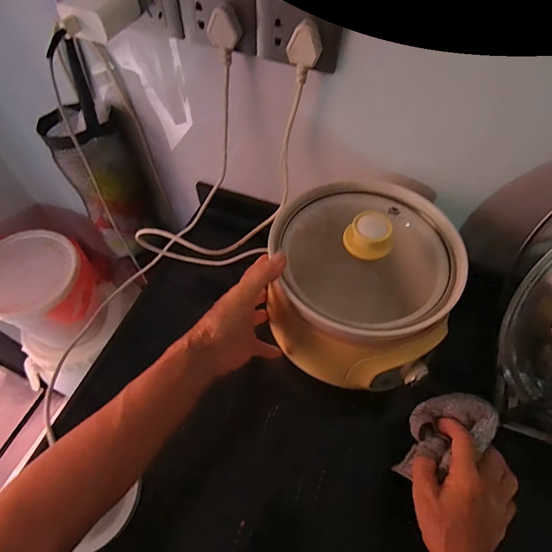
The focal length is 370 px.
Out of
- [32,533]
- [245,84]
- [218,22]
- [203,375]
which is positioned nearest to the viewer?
[32,533]

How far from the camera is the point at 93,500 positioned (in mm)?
262

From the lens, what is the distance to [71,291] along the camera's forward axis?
740 millimetres

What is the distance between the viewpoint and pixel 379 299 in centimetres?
42.3

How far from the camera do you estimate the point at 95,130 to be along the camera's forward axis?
20.37 inches

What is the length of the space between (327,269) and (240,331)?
0.530ft

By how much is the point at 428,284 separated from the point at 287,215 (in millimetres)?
169

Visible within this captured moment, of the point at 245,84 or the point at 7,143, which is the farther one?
the point at 7,143

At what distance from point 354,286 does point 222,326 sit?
187 millimetres

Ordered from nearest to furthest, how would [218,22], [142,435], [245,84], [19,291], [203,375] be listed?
[142,435]
[203,375]
[218,22]
[245,84]
[19,291]

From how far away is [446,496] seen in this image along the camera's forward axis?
32.2cm

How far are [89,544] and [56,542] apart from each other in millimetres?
149

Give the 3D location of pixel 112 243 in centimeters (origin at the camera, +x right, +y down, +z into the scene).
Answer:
(-30.4, -6.1, 67.7)

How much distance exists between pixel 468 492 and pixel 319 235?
0.956 ft

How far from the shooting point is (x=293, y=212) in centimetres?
40.6

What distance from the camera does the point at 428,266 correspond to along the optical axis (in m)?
0.393

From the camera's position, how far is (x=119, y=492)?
278mm

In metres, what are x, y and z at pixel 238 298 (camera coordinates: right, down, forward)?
(-0.033, 0.019, 0.320)

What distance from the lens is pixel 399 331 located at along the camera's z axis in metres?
0.341

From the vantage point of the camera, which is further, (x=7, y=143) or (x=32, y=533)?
(x=7, y=143)

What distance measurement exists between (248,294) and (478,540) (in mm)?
279

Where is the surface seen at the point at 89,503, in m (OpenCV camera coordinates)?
(-0.133, 0.162, 0.261)
